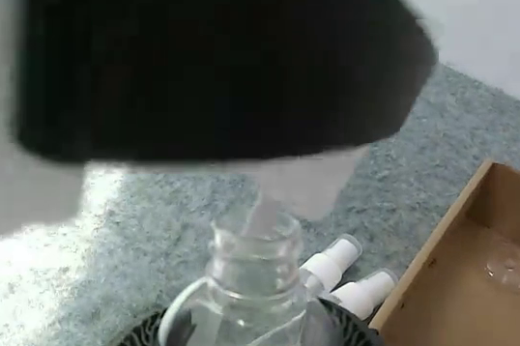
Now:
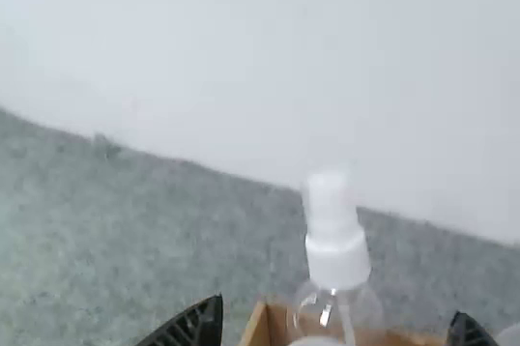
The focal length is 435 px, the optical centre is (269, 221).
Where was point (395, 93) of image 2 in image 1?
out of view
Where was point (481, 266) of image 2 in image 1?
out of view
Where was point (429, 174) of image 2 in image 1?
out of view
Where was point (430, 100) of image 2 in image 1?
out of view
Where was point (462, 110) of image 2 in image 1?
out of view
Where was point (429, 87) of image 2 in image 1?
out of view
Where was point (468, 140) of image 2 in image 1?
out of view
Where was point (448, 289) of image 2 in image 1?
out of view
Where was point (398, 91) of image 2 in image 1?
out of view
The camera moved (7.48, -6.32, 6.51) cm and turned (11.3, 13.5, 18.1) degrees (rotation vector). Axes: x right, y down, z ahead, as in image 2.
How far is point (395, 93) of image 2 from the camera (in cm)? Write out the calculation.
Match in image 1: out of view, so can't triangulate
Depth ≈ 38.8 cm
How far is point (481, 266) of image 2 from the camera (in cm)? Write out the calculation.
Match in image 1: out of view, so can't triangulate
Depth ≈ 41.8 cm
